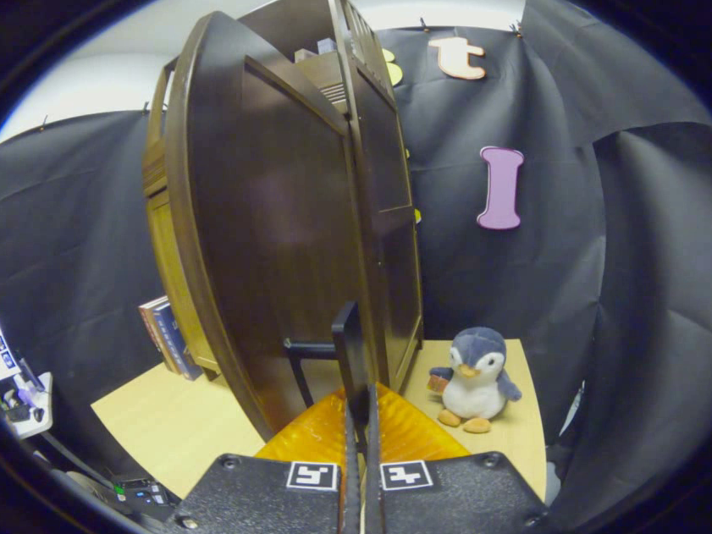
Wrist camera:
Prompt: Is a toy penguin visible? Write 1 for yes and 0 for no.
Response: 1

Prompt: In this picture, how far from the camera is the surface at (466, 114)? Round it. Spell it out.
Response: Twenty-eight inches

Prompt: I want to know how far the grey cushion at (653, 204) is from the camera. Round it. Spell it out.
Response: Not in this picture

